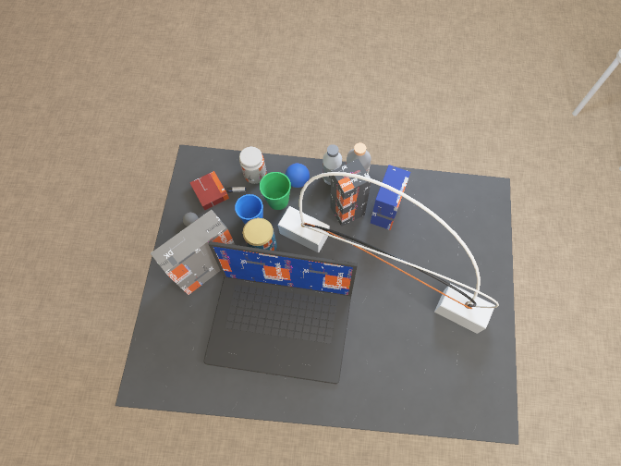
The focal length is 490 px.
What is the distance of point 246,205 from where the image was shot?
51.77 inches

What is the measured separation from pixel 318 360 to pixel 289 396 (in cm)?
10.7

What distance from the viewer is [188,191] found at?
1.388 meters

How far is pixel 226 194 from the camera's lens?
1353mm

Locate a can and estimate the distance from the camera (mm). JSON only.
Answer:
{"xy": [260, 234], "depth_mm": 1219}

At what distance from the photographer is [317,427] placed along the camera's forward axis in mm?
2026

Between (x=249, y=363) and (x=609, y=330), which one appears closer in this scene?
(x=249, y=363)

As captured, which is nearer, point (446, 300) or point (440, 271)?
point (446, 300)

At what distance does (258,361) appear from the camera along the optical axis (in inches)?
47.44

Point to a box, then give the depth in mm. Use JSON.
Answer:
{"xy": [389, 198], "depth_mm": 1199}

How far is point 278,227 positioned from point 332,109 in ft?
4.744

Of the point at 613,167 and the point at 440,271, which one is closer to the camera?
the point at 440,271

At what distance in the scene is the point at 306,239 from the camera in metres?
1.259

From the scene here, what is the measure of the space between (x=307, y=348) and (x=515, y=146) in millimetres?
1806

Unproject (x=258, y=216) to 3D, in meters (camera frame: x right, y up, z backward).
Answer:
(-0.131, 0.041, -1.264)

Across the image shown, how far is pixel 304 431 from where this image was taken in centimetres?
202.2

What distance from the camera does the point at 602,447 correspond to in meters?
1.959

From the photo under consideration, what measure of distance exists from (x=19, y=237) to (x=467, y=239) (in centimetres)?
203.5

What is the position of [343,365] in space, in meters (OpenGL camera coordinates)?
(0.080, -0.325, -1.207)

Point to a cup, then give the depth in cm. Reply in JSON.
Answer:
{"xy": [275, 190], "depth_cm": 136.7}

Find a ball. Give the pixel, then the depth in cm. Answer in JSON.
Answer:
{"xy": [298, 175], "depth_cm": 132.8}
